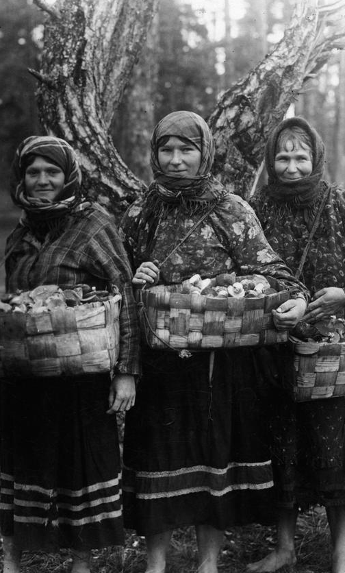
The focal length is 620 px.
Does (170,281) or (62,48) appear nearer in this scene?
(170,281)

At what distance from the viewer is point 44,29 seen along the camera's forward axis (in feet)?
12.6

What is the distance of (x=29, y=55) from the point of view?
14072mm

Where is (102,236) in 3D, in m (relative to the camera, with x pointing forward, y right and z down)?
(2.66, -0.30, -0.21)

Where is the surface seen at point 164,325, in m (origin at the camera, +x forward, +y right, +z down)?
(2.43, -0.03, 0.15)

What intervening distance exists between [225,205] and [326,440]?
1.19m

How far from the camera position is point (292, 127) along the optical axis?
115 inches

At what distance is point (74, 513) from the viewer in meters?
2.66

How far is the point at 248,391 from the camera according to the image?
280cm

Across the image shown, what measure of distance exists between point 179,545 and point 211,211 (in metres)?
1.85

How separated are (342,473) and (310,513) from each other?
100cm

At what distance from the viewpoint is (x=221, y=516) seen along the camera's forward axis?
2.75 metres

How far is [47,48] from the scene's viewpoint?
12.2 feet

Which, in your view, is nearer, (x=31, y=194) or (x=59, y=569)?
(x=31, y=194)

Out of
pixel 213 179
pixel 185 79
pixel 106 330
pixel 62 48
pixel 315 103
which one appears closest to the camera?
pixel 106 330

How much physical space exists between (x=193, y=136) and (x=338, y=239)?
864mm

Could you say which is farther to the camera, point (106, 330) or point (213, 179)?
point (213, 179)

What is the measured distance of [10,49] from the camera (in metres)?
16.6

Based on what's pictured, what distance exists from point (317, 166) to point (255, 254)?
0.56 metres

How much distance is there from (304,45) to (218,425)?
2363 millimetres

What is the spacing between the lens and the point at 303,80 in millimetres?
3828

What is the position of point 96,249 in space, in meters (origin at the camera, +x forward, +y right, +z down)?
(2.64, -0.32, -0.16)

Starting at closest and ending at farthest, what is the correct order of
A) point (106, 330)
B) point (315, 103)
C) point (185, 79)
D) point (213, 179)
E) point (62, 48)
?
point (106, 330), point (213, 179), point (62, 48), point (185, 79), point (315, 103)
